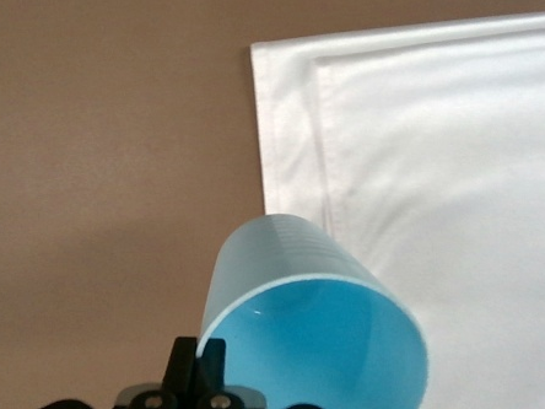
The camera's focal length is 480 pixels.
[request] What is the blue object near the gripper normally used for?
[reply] holding drinks
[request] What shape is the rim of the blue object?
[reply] The rim is round.
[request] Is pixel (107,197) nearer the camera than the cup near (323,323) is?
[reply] No
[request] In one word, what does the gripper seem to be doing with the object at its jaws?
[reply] grasping
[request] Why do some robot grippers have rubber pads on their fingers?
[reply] Rubber adds friction, so objects are less likely to slip.
